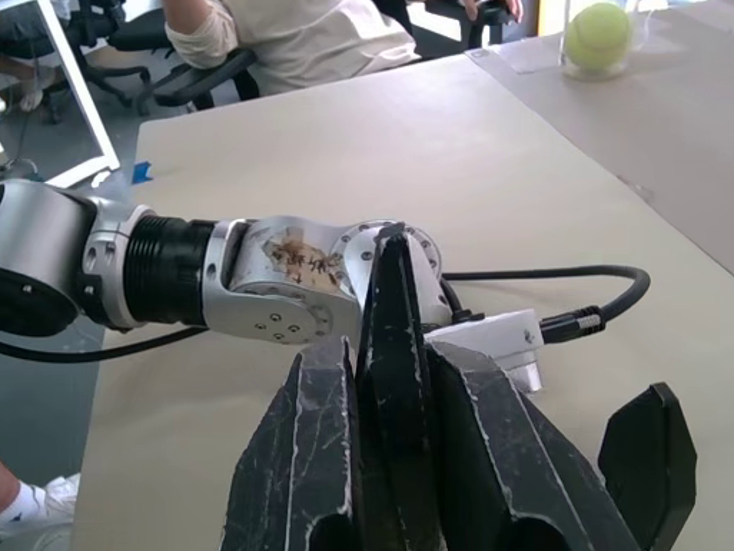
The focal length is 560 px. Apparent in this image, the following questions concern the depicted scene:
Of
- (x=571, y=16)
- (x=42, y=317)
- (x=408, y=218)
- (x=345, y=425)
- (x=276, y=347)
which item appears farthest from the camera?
(x=571, y=16)

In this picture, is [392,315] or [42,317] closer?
[392,315]

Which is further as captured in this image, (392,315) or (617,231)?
(617,231)

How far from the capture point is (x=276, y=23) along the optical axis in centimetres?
106.5

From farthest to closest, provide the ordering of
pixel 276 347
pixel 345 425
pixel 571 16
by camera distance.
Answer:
1. pixel 571 16
2. pixel 276 347
3. pixel 345 425

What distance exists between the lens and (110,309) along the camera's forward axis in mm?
274

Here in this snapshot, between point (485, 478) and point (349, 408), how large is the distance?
0.060 ft

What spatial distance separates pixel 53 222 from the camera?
0.264 meters

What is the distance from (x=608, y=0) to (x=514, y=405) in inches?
23.48

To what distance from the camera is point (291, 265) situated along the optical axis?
269mm

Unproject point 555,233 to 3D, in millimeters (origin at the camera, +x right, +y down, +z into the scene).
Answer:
(130, -28, 394)

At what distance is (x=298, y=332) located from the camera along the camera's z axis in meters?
0.284

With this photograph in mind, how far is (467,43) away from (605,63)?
531mm

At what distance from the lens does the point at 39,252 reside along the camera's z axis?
0.255 metres

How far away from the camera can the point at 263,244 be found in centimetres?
27.5

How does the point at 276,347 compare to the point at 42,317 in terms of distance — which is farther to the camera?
the point at 276,347

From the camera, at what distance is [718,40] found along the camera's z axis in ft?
2.045

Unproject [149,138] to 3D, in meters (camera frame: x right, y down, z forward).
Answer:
(-0.241, -0.152, 0.619)

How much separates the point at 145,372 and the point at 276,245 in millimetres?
133

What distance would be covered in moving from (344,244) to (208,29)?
90.2cm

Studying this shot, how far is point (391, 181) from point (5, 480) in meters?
0.833

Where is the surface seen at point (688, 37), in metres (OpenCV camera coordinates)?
(0.359, -0.265, 0.642)

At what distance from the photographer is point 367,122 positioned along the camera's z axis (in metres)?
0.580
